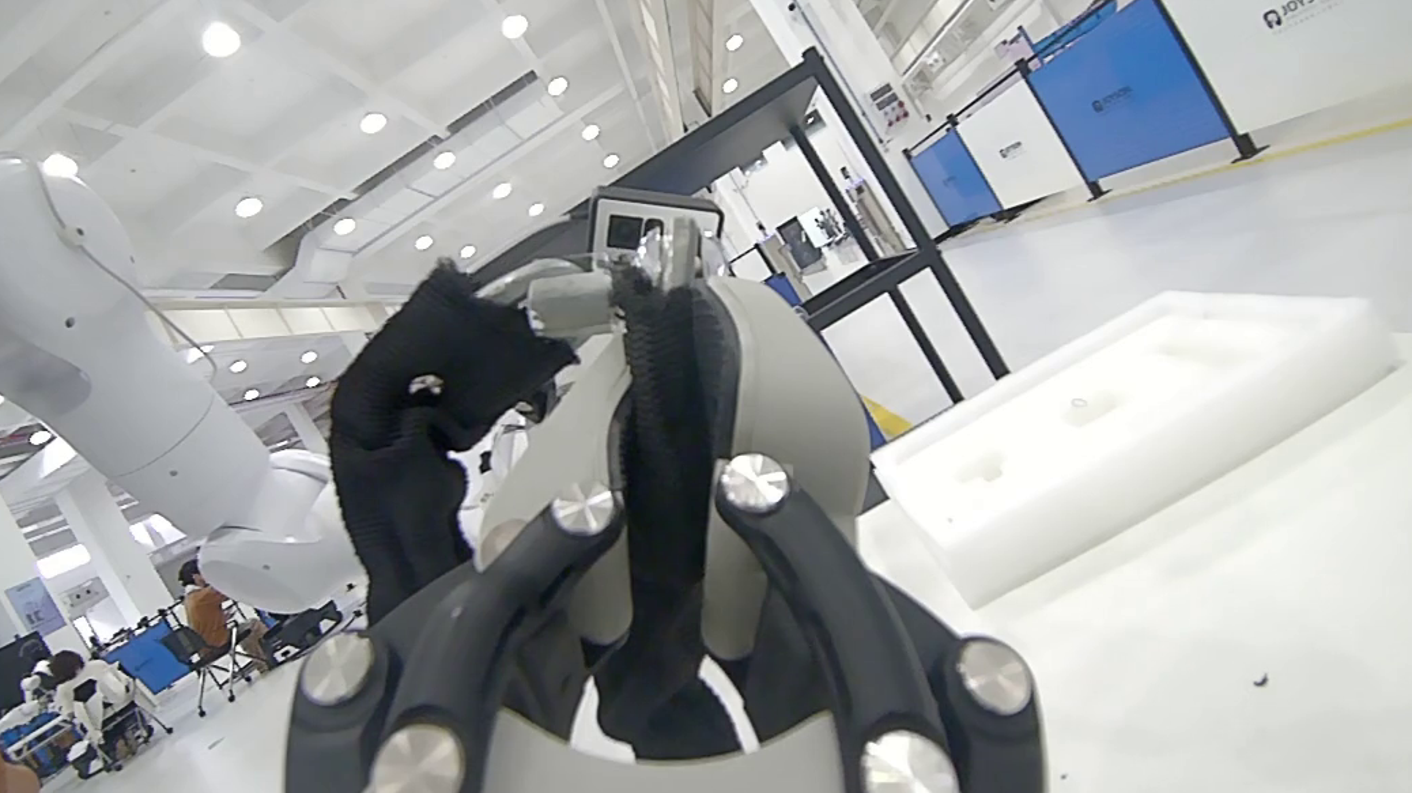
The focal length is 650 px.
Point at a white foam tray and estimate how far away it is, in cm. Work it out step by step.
Location: (1192, 385)
Edges: (922, 533), (1339, 299)
Size in the image = √((1339 - 922)² + (533 - 299)²) = 478 px
Real size ≈ 29.8 cm
Depth = focal length · real size / size in the image = 650 · 29.8 / 478 = 40.5 cm
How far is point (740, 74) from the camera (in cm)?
665.9
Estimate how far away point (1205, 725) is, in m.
0.246
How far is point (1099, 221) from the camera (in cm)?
369.4
